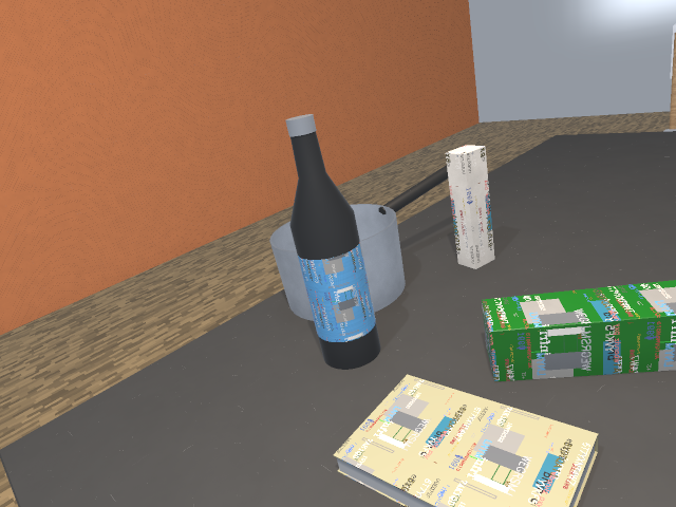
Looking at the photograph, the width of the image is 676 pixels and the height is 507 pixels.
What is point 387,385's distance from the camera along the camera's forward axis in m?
0.55

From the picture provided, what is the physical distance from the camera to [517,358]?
49.7 centimetres

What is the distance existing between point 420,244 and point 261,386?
43.9 cm

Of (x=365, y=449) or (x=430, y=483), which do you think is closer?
(x=430, y=483)

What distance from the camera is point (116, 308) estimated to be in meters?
2.56

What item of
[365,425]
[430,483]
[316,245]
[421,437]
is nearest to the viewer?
[430,483]

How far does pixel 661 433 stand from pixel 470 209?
0.39 metres

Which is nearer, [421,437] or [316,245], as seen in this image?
[421,437]

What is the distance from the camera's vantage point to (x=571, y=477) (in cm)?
36.8

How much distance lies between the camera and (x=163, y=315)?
2363mm

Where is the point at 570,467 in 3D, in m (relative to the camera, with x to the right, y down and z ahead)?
(0.184, 0.169, 0.376)

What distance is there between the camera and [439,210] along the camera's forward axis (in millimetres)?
1055

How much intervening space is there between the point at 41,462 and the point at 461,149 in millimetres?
679

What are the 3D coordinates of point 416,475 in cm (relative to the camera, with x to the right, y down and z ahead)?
(6.6, 18.6, 39.8)

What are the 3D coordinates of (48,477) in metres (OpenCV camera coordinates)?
(-0.314, 0.243, 0.516)

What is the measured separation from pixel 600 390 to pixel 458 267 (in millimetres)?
334

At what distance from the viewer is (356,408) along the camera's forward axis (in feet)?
1.71

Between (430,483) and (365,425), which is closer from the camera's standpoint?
(430,483)

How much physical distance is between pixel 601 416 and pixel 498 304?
0.479ft

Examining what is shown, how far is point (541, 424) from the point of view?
1.384 feet

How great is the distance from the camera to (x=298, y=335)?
0.69 meters

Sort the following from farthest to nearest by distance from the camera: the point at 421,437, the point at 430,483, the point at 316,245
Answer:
the point at 316,245, the point at 421,437, the point at 430,483

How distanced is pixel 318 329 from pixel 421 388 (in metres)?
0.15
